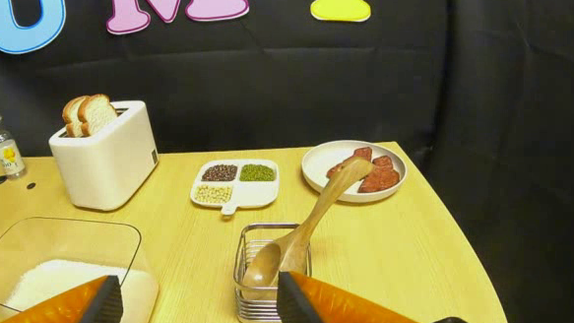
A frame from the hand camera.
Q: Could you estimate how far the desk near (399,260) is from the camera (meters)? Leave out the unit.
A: 0.419
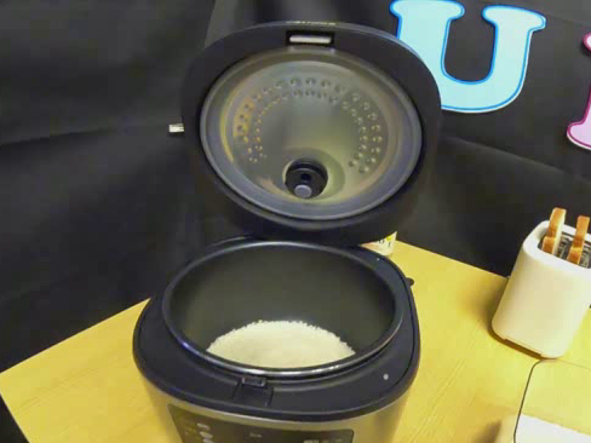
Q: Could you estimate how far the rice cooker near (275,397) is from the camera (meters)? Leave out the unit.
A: 0.211
